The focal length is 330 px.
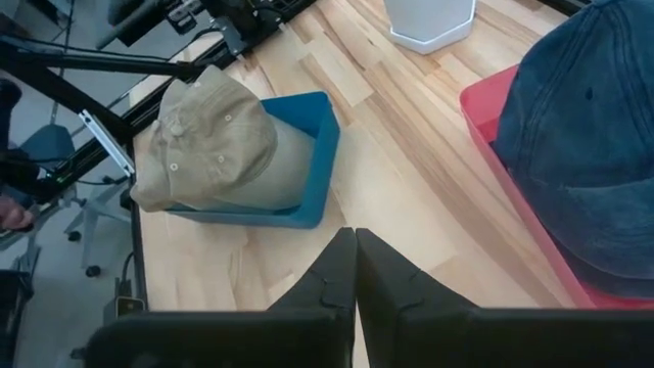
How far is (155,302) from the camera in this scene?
503mm

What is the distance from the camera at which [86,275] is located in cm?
193.7

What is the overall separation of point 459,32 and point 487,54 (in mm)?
53

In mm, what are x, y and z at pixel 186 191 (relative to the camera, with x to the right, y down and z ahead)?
(-155, 7, 373)

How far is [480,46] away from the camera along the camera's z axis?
0.468 meters

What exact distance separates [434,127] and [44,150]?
195.9 cm

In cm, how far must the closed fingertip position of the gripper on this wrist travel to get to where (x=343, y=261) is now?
3.1

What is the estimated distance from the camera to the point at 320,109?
482mm

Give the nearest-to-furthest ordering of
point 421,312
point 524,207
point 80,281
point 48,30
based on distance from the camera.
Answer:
point 421,312
point 524,207
point 80,281
point 48,30

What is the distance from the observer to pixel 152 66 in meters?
0.666

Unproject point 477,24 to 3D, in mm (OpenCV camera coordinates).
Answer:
(228, -240, 488)

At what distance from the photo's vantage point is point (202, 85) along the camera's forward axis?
435mm

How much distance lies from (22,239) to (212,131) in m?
2.909

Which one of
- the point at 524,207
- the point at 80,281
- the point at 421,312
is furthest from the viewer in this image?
the point at 80,281

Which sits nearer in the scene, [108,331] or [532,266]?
[108,331]

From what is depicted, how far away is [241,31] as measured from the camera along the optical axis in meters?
0.687

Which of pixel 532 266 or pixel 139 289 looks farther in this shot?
pixel 139 289

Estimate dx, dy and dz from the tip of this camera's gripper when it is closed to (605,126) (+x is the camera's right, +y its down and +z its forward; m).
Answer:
(0.208, -0.065, 0.145)

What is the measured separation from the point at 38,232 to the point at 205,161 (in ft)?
9.141

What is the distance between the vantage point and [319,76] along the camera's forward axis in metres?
0.579

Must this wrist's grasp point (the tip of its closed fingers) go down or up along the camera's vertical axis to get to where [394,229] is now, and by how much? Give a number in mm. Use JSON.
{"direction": "down", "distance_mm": 35}

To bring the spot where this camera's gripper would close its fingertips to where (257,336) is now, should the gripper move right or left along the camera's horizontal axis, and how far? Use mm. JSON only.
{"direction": "left", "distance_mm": 18}

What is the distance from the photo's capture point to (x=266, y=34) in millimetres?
678

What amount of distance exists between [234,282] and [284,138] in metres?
0.212

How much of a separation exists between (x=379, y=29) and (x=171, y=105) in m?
0.365

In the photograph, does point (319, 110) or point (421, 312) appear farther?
point (319, 110)

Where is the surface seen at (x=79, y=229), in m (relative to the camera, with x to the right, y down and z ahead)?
(-1.582, 0.282, 2.121)
